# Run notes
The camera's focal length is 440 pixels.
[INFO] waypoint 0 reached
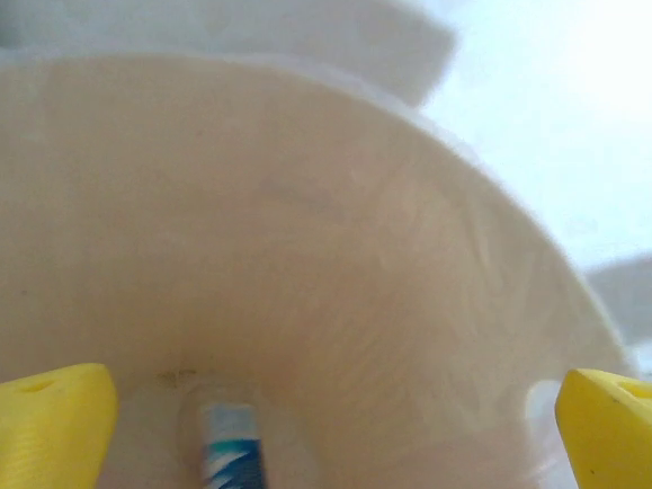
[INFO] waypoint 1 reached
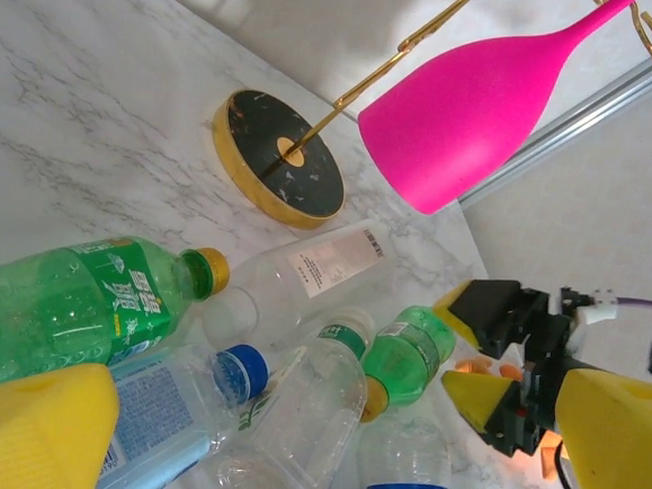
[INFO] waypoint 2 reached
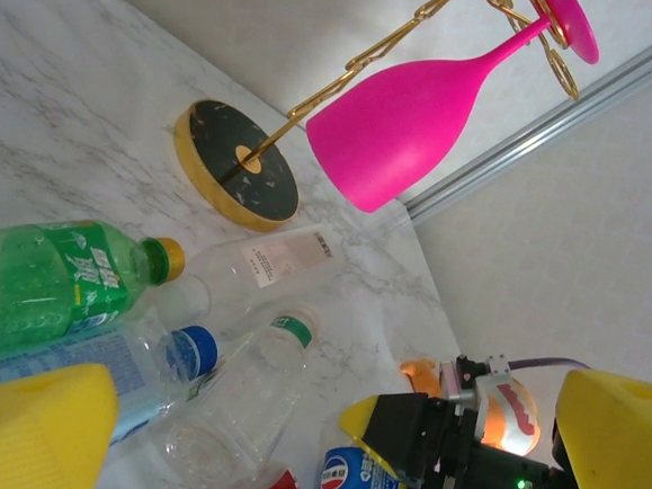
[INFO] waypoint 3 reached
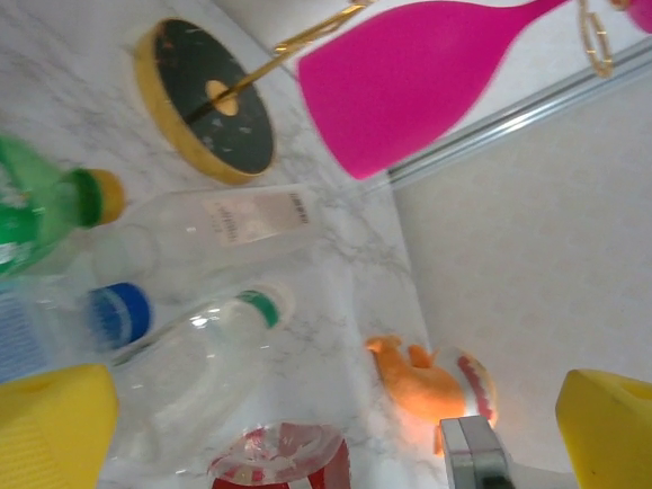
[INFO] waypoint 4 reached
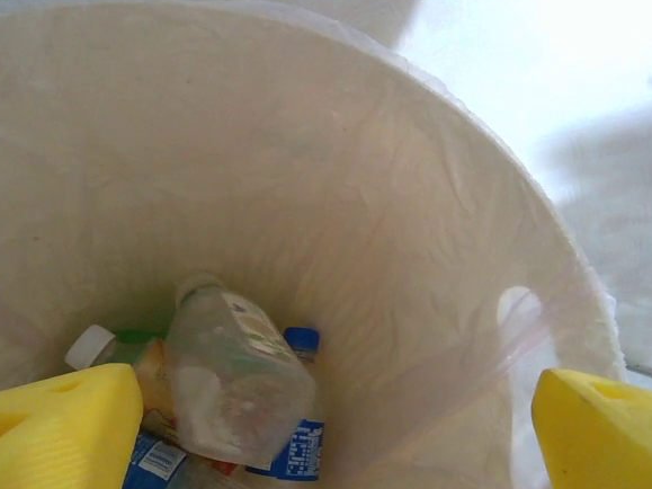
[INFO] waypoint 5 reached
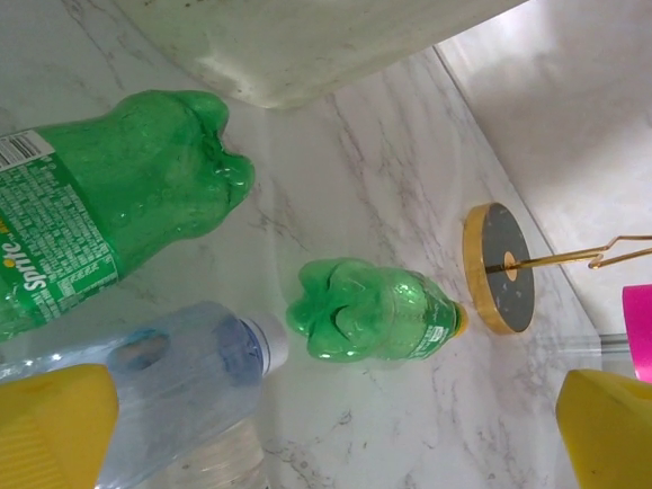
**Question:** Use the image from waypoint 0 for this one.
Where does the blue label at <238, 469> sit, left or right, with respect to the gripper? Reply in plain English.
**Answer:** In the photo, the blue label at <238, 469> is found to the left of the gripper.

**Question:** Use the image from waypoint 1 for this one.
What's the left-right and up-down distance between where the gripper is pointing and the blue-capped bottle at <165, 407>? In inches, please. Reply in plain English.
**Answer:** Getting the TCP in line with the blue-capped bottle at <165, 407> takes 2.9 inches left and 3.1 inches down.

